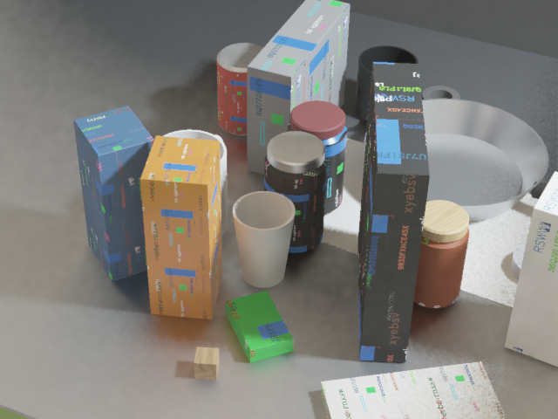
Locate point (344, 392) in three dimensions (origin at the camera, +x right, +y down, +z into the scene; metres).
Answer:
(0.068, 0.190, 1.128)

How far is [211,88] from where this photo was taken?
160.7cm

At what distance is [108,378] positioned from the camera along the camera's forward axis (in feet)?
3.81

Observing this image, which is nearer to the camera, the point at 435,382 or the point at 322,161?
the point at 435,382

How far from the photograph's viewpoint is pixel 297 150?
1.25 meters

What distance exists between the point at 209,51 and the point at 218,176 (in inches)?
21.58

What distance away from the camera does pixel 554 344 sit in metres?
1.17

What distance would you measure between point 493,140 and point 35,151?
0.63m

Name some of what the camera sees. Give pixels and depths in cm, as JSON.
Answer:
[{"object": "pan", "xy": [481, 157], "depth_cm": 147.4}, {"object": "jar", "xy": [299, 183], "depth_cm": 124.7}]

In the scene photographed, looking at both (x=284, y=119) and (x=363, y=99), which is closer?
(x=284, y=119)

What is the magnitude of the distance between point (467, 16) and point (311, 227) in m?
0.59

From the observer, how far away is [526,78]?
5.386 ft

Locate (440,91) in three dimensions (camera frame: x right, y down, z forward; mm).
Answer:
(235, -172, 1580)

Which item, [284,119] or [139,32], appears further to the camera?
[139,32]

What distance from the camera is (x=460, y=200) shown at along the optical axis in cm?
140.0

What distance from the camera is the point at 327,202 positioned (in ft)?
4.46

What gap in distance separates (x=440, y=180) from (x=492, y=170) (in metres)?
0.07

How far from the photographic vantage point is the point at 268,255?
4.050 feet
